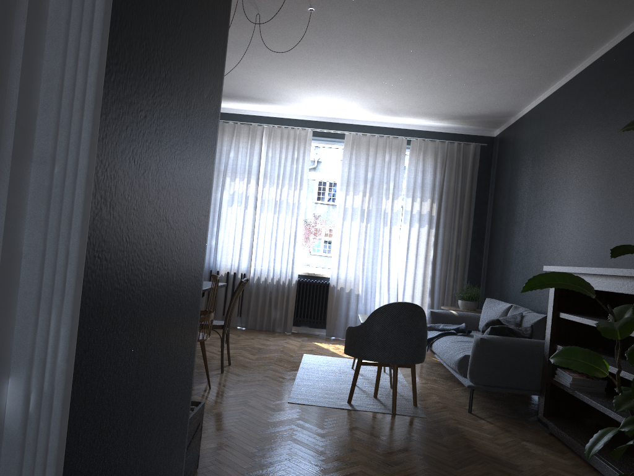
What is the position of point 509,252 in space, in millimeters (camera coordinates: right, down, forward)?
(2255, 68, 6440)

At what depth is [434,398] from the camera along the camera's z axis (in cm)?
455

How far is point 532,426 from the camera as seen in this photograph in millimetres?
3975

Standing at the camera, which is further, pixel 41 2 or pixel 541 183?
pixel 541 183

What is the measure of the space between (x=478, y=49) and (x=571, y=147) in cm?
122

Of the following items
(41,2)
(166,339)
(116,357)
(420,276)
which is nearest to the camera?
(41,2)

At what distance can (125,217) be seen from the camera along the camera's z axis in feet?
4.08

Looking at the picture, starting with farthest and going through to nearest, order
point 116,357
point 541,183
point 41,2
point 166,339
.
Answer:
point 541,183
point 166,339
point 116,357
point 41,2

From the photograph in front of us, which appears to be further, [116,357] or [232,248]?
[232,248]

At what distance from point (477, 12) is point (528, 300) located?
2945 mm

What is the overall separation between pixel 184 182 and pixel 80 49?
31.8 inches

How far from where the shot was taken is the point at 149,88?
132 cm

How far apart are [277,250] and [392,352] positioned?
3696 millimetres

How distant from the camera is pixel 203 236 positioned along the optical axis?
1983 mm

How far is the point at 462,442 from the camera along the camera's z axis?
344 centimetres

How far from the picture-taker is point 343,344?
22.6ft

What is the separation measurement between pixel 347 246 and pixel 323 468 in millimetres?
4777

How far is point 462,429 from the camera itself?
372 centimetres

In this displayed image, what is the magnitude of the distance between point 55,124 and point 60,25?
16 cm

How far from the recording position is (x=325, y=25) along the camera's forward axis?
15.1 ft

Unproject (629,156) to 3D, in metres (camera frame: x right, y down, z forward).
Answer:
(2.23, -0.64, 3.92)

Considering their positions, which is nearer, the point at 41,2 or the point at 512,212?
the point at 41,2

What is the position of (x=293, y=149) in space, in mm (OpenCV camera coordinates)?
(-314, -1320, 7424)
